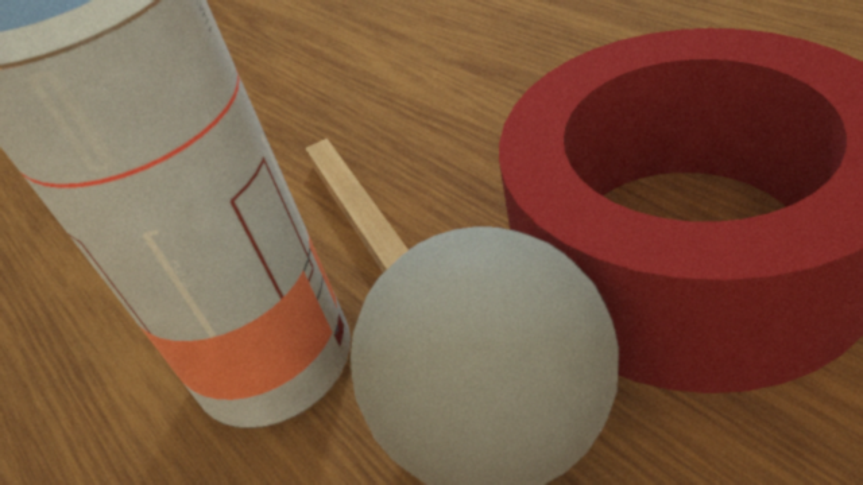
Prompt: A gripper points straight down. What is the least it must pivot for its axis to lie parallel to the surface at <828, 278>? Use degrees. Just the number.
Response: 0

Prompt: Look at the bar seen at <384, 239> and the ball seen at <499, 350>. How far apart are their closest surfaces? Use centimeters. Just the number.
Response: 3.2

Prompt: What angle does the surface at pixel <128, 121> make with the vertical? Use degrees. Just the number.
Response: 0

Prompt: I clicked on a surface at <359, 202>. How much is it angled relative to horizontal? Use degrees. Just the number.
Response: 0

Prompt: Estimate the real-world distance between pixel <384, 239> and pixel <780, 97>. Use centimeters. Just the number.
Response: 13.7

